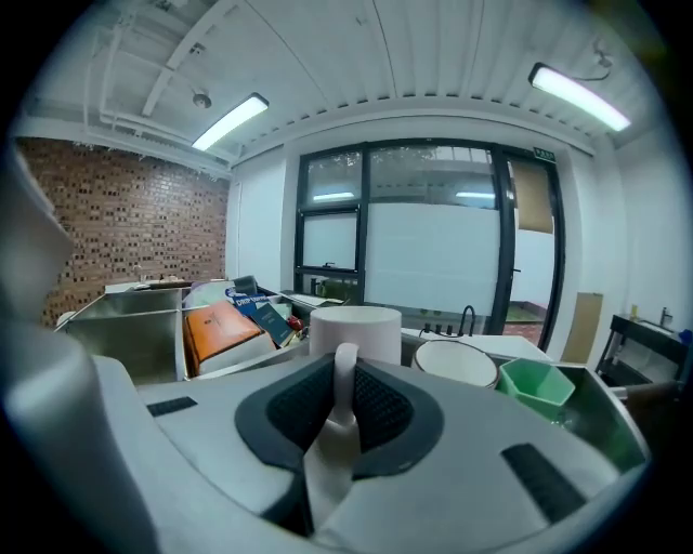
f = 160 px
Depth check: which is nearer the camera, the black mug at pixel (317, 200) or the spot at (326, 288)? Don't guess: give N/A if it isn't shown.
N/A

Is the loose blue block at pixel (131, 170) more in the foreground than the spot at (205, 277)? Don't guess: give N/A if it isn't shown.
N/A

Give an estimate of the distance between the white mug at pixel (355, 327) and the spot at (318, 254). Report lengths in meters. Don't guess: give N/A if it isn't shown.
Estimated: 2.17 m.

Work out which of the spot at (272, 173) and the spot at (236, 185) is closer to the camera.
The closer one is the spot at (272, 173).

